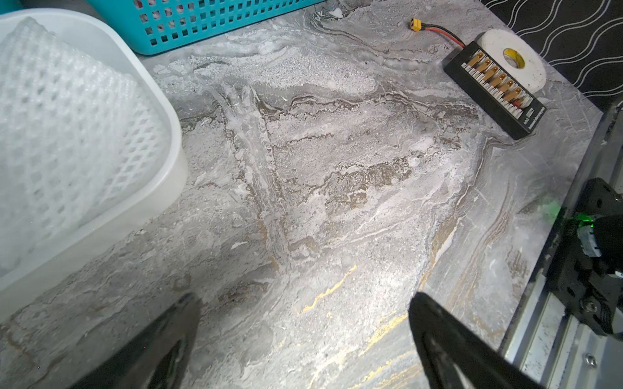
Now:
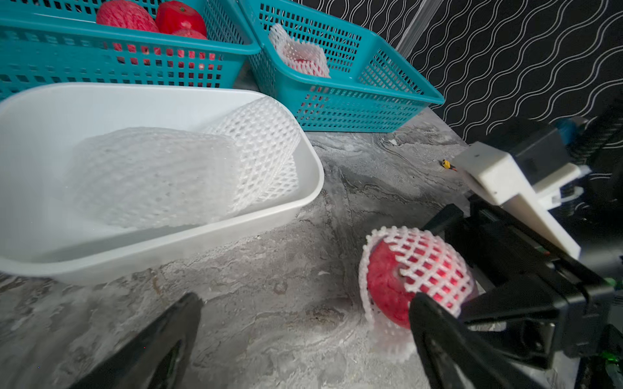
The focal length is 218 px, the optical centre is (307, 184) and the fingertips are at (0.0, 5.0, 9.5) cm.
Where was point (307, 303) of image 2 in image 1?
[220, 287]
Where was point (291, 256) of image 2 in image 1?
[191, 239]
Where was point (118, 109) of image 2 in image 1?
out of view
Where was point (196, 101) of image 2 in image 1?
out of view
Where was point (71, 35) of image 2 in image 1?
out of view
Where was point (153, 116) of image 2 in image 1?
out of view
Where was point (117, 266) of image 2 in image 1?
out of view
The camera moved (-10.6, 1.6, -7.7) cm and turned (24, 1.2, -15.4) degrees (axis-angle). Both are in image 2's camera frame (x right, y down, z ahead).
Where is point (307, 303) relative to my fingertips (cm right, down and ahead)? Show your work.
Match in image 1: (220, 287)
Lens distortion: small
With the camera's turn undone = (220, 287) rotated by (-24, -1.2, 15.4) degrees = (135, 394)
Shift in x = 135 - 307 = -172 px
Pixels from centre = 135 - 307 = -172 px
Depth = (focal length * move right - pixels from centre * move ahead) / shift = (218 * (-10.6) - (-172) * (-7.7)) / (-172) = (-2310.8 - 1324.4) / (-172) = -3635.2 / (-172) = 21.1 cm
Right of the camera: about 0.1 cm
Down from the camera: about 10.8 cm
From the fingertips = (right, down, depth) - fingertips = (0.1, 10.8, 21.1) - (0.0, 5.0, 9.5) = (0.1, 5.8, 11.6) cm
Between the fingers? no
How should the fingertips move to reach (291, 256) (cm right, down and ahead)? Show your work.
Match in image 1: (191, 239)
Lens distortion: small
With the camera's turn undone = (191, 239) rotated by (-24, -1.2, 15.4) degrees = (136, 310)
Shift in x = 136 - 291 = -155 px
Pixels from centre = 136 - 307 = -171 px
Depth = (focal length * move right - pixels from centre * move ahead) / shift = (218 * (-10.6) - (-171) * (-7.7)) / (-155) = (-2310.8 - 1316.7) / (-155) = -3627.5 / (-155) = 23.4 cm
Right of the camera: about -1.7 cm
Down from the camera: about 7.3 cm
From the fingertips = (right, down, depth) - fingertips = (-1.7, 7.3, 23.4) - (0.0, 5.0, 9.5) = (-1.7, 2.3, 13.9) cm
Between the fingers? no
